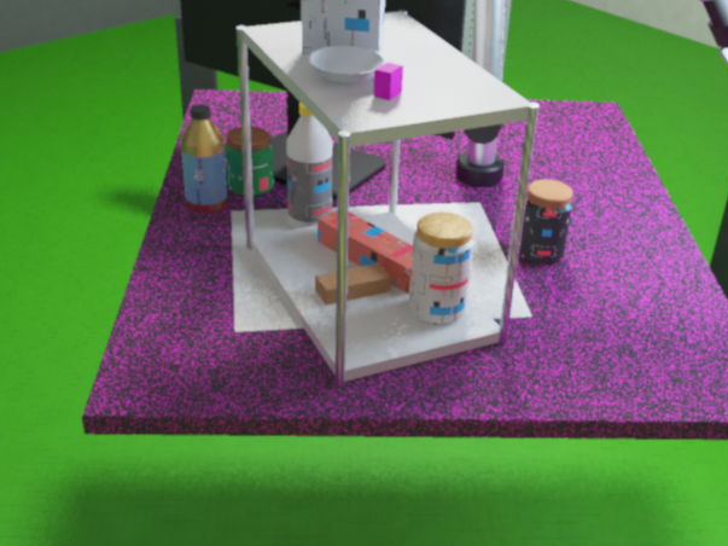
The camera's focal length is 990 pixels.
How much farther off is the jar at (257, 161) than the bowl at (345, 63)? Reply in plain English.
Approximately 39cm.
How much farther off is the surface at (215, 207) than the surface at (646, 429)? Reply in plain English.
Approximately 39cm.
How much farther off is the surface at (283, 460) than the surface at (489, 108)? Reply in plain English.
Approximately 114cm.
